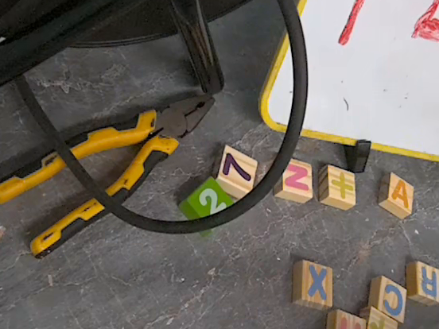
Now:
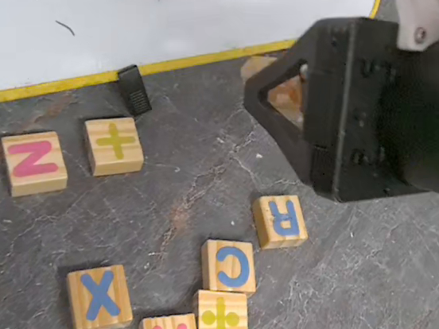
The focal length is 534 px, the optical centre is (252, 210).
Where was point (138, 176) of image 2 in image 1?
[344, 213]
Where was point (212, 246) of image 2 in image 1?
[383, 281]
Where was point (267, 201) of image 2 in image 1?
[421, 265]
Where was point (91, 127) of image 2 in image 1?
[330, 170]
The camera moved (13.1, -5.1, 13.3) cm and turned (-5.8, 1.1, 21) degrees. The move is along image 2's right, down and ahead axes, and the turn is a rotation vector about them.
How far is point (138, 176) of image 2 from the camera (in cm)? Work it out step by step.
In image 1: (344, 213)
Lens distortion: small
Without the rotation = (344, 213) rotated by (5.8, -1.1, -21) degrees = (319, 129)
Shift in x = 319 - 138 = 181 px
Pixels from centre = 319 - 252 = 67 px
Depth = (focal length × move right - pixels from centre × move ahead) / shift = (534 × 13.1 - 67 × 13.3) / 181 = (6995.4 - 891.1) / 181 = 6104.3 / 181 = 33.7 cm
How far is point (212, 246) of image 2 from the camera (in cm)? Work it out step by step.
In image 1: (383, 281)
Lens distortion: small, but non-square pixels can throw off triangulation
Depth ≈ 32.0 cm
